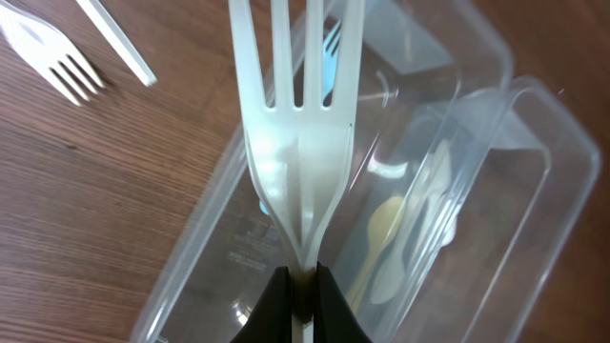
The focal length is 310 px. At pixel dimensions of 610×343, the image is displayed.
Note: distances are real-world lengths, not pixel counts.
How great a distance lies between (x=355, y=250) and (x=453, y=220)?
0.406 feet

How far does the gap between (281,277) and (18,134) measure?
8.21 inches

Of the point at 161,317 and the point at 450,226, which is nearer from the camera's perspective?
the point at 161,317

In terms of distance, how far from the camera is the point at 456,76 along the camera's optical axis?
0.311m

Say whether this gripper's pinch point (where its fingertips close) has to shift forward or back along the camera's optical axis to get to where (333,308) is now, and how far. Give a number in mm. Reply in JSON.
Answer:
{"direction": "back", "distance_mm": 28}

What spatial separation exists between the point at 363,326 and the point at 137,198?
0.245 metres

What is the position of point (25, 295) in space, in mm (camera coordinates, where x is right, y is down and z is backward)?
(-186, 82, -203)

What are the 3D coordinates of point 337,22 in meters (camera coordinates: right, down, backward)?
(0.024, -0.116, -0.238)

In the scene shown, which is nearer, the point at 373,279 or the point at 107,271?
the point at 107,271

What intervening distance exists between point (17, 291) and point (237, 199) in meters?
0.153

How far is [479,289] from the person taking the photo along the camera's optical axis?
375mm

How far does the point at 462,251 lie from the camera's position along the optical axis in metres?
0.354

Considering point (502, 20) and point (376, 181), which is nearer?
point (376, 181)

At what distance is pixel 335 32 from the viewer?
9.36 inches

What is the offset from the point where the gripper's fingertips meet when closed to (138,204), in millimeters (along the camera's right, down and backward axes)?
(-119, -11, -126)

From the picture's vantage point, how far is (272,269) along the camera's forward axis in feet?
0.876

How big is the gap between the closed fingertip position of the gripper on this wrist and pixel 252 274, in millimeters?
180

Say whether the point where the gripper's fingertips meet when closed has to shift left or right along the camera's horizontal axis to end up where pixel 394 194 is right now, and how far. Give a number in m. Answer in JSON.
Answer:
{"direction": "right", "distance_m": 0.087}

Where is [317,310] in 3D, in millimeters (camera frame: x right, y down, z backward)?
(2, 30, -68)

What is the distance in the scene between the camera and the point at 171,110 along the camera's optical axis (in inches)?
8.65

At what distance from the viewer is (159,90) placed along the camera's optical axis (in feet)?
0.706

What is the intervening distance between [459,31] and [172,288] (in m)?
0.350

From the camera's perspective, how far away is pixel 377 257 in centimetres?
30.6

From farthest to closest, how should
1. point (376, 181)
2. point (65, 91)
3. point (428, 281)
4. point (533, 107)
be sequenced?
1. point (533, 107)
2. point (428, 281)
3. point (376, 181)
4. point (65, 91)

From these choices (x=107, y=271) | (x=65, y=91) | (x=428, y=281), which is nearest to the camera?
(x=65, y=91)

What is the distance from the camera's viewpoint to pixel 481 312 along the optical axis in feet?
1.259

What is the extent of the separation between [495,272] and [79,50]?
468 millimetres
